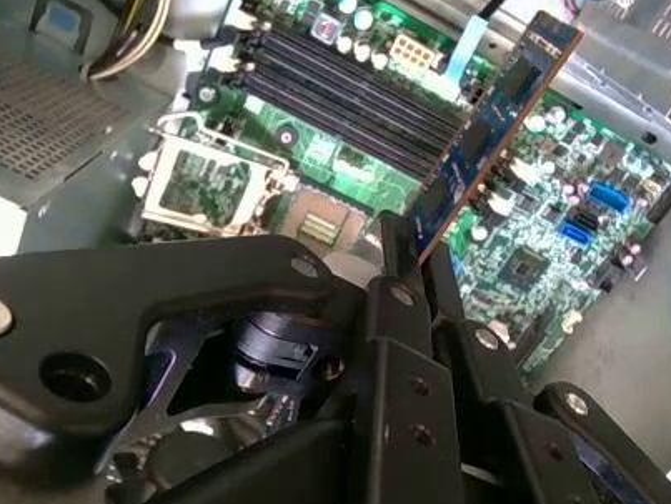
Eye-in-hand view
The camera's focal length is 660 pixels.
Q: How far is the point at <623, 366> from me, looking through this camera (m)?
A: 0.320 metres
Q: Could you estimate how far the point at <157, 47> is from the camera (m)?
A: 0.332 metres
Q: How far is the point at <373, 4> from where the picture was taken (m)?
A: 0.305 metres
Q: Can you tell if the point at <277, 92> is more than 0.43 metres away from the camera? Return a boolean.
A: False
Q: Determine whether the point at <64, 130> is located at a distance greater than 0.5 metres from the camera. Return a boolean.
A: False
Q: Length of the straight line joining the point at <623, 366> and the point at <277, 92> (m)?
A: 0.219 metres
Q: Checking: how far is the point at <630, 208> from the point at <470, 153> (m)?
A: 0.221 metres
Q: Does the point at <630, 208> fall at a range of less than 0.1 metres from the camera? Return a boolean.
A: False
